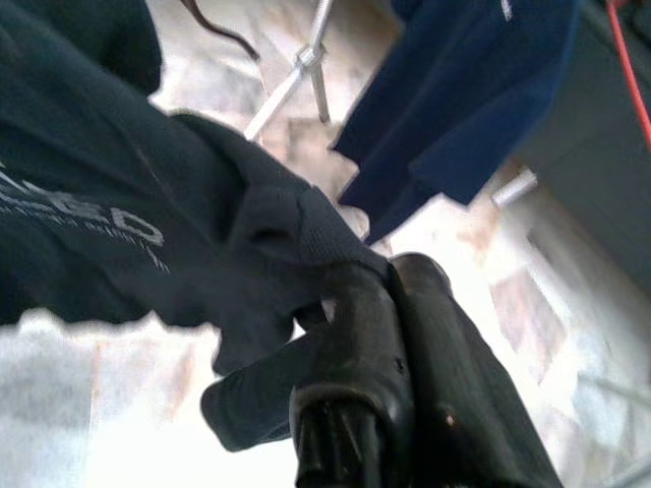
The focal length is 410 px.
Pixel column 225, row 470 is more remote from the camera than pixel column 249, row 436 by 24in.
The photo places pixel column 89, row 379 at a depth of 28in.
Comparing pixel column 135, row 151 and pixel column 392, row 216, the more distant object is pixel column 392, row 216.
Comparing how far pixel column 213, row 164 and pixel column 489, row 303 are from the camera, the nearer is pixel column 213, row 164.
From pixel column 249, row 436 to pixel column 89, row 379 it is 28in.
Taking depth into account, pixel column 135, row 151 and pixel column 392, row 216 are 24in apart.
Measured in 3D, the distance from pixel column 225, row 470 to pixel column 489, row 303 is 31in.
